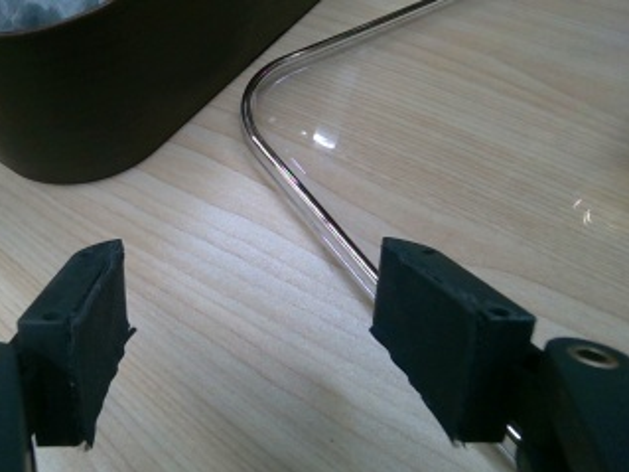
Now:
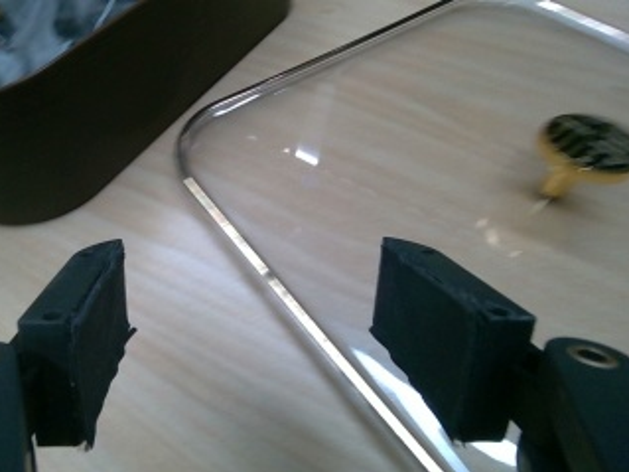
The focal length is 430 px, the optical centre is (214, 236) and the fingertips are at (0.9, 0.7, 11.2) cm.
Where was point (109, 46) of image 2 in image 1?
out of view
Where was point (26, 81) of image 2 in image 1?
[88, 16]
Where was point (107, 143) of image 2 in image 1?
[169, 96]
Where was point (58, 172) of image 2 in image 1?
[115, 126]
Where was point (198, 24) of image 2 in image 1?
out of view
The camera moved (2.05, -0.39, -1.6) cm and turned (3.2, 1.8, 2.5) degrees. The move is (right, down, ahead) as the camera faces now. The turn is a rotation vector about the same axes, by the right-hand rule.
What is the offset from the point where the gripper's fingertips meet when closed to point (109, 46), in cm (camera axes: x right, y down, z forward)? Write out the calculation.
In image 1: out of view, so can't triangulate
Depth by eye ≈ 15.6 cm
Right of the camera = (x − centre x) × depth ÷ focal length = (109 − 214) × 15.6 ÷ 430 = -3.8 cm
Down from the camera = (y − centre y) × depth ÷ focal length = (46 − 236) × 15.6 ÷ 430 = -6.9 cm
Offset = (right, down, depth) − fingertips = (-3.8, -6.9, 15.6) − (0.9, 0.7, 11.2) = (-4.7, -7.6, 4.4) cm
Between the fingers? no
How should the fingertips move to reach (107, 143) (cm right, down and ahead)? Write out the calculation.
In image 1: (169, 96)
Lens distortion: small
Corrected for the turn = (169, 96) rotated by (-3.2, -1.8, -2.5) degrees = (151, 124)
Shift in x = 151 − 107 = 44 px
Pixels from centre = 151 − 214 = -63 px
Depth = (focal length × move right − pixels from centre × move ahead) ÷ shift = (430 × 2.05 − (-63) × (-1.6)) ÷ 44 = (881.5 − 100.8) ÷ 44 = 780.7 ÷ 44 = 17.7 cm
Right of the camera = (x − centre x) × depth ÷ focal length = (107 − 214) × 17.7 ÷ 430 = -4.4 cm
Down from the camera = (y − centre y) × depth ÷ focal length = (143 − 236) × 17.7 ÷ 430 = -3.8 cm
Offset = (right, down, depth) − fingertips = (-4.4, -3.8, 17.7) − (0.9, 0.7, 11.2) = (-5.3, -4.5, 6.5) cm
Between the fingers? no
